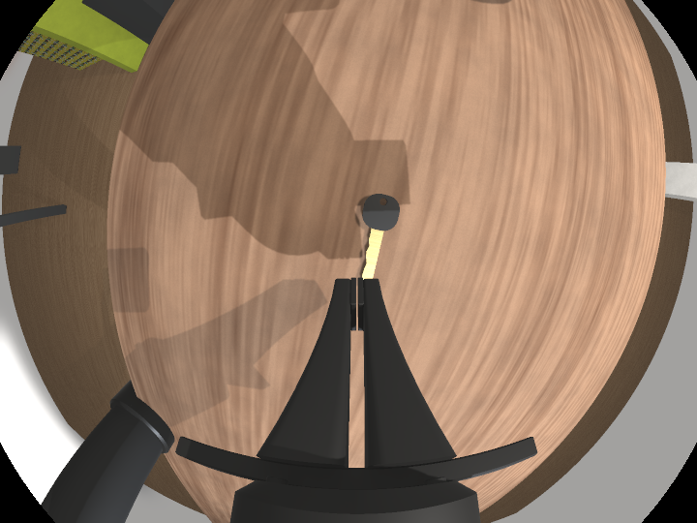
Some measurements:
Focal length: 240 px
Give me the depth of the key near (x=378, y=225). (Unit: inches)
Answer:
approximately 4.8 inches
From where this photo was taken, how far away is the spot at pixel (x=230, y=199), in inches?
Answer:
approximately 4.8 inches
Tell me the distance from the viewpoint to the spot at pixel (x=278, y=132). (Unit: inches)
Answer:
approximately 4.4 inches
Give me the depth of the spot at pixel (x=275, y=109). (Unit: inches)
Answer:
approximately 4.3 inches
